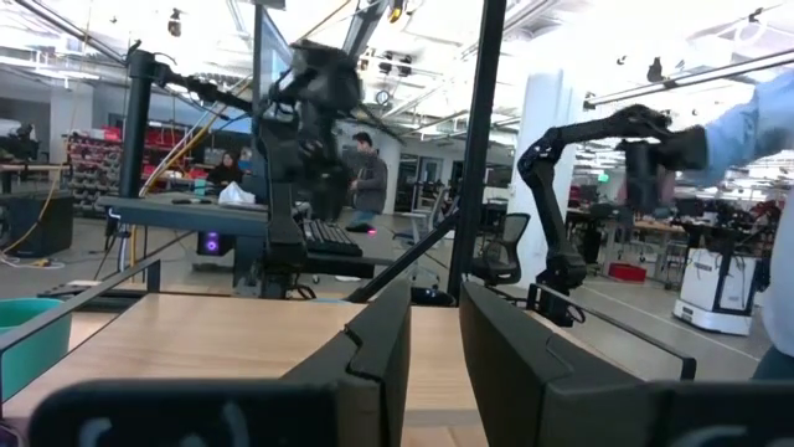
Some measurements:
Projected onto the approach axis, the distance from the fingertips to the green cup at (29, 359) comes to 18 centimetres.
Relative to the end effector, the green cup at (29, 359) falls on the left.
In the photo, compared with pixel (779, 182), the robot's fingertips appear lower.
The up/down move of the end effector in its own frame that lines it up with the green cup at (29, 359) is 17 centimetres down.
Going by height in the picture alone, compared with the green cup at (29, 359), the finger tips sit higher.
